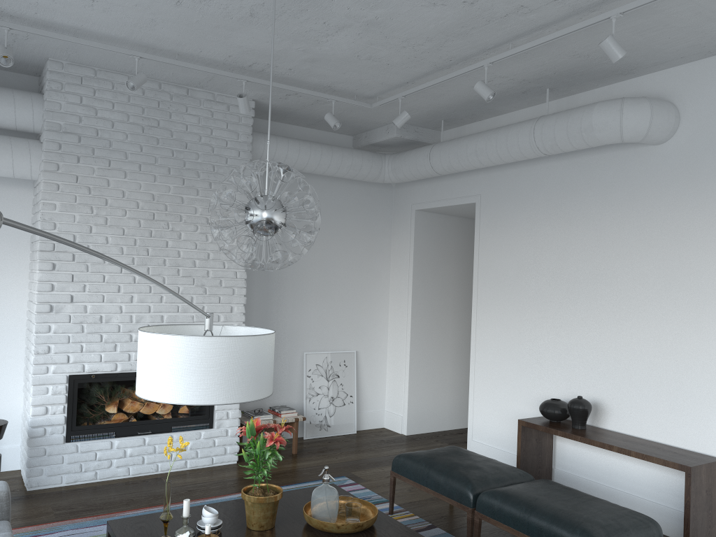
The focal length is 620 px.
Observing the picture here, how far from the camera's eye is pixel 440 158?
18.8 feet

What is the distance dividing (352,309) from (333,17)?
3.63 metres

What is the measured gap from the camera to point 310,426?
6.40m

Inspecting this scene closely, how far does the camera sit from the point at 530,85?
4847 millimetres

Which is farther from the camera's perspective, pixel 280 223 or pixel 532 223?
pixel 532 223

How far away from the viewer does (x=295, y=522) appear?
315 centimetres

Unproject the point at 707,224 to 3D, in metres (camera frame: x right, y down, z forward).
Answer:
(2.30, -0.29, 4.09)

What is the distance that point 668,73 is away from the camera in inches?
171

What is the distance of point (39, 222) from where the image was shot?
461 centimetres

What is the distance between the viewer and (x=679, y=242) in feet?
13.9

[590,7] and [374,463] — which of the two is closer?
[590,7]

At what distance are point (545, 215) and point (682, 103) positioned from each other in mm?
1345

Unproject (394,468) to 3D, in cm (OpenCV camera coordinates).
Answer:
(26, 140, 434)

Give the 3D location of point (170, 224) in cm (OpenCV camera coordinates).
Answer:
(-155, -36, 512)

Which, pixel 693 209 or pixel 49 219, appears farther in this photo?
pixel 49 219

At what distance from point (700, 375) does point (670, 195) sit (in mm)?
1234

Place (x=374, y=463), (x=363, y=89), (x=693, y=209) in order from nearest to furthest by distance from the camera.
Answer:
(x=693, y=209)
(x=363, y=89)
(x=374, y=463)

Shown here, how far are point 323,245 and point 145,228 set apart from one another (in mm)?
2072

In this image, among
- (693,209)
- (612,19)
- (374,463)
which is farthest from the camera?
(374,463)

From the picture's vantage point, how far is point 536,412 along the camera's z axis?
5.21m

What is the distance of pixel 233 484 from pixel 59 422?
1.39 m

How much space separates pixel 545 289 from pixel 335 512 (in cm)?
286

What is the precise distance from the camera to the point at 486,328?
5747 millimetres
